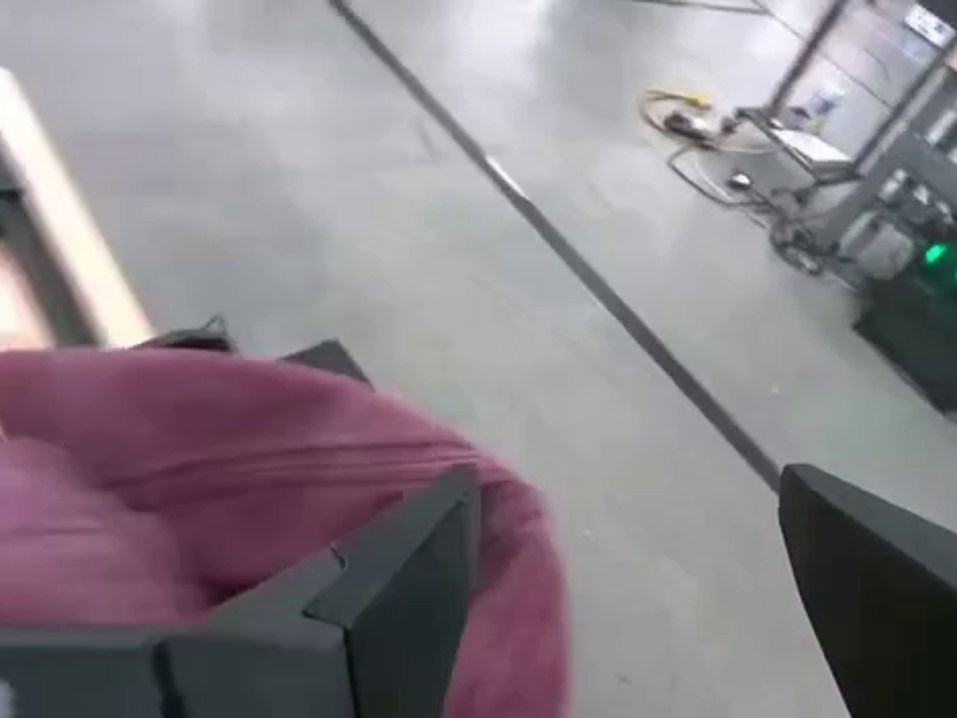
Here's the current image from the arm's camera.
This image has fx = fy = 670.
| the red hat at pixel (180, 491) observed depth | 0.176 m |
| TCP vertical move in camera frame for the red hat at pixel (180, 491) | down |
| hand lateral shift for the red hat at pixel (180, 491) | left by 0.114 m |
